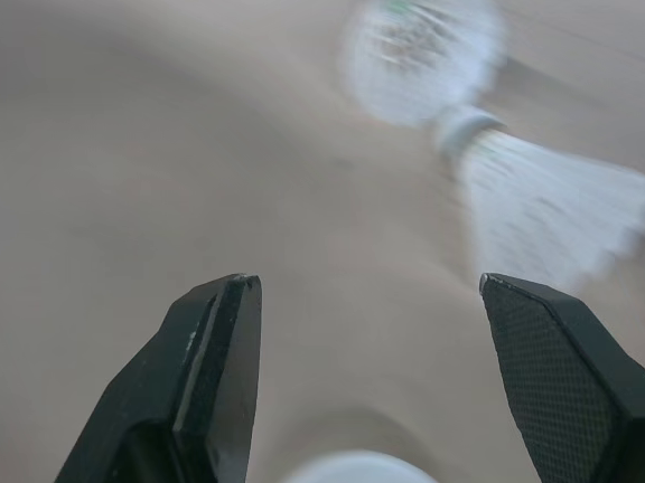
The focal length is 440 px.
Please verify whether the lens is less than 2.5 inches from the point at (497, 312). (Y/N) N
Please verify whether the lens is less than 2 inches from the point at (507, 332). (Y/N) N
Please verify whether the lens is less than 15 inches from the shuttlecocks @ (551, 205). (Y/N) Y
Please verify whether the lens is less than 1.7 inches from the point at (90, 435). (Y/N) N
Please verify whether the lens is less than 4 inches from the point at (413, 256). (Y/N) N
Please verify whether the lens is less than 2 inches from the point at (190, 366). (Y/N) N
